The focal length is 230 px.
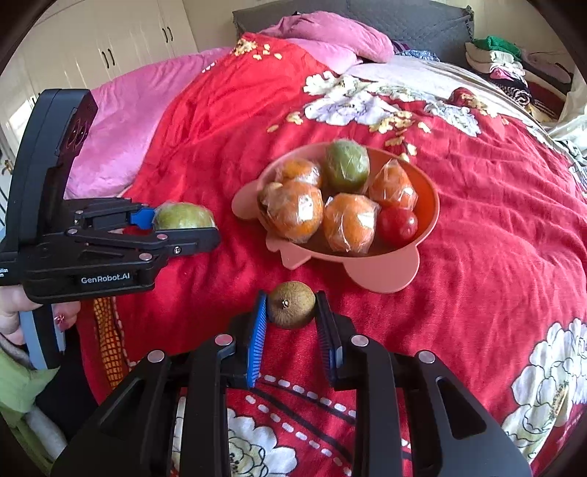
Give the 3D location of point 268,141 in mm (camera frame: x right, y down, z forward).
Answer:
(-26, -120, 251)

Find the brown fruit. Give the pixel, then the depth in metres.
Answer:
[290, 303], 0.105 metres

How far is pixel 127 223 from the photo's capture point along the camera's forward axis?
154 mm

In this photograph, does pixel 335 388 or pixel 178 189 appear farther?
pixel 178 189

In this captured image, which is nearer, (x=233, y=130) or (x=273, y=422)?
(x=273, y=422)

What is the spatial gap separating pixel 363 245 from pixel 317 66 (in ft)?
1.576

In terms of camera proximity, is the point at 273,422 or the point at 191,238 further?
the point at 191,238

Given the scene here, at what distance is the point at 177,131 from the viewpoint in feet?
0.993

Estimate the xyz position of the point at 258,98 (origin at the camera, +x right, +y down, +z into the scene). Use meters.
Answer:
(-0.059, -0.259, 0.345)

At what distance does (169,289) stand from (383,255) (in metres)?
0.158

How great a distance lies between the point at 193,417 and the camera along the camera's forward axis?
0.136ft

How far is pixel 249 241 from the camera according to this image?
0.174 metres

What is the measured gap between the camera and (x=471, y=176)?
166 mm

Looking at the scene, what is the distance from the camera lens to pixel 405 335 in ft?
0.354

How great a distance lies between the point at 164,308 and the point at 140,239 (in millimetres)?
67

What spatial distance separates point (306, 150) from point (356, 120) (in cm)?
10.7

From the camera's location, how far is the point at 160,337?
134 mm

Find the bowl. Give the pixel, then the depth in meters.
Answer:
(427,217), 0.137 meters

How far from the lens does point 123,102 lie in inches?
11.34
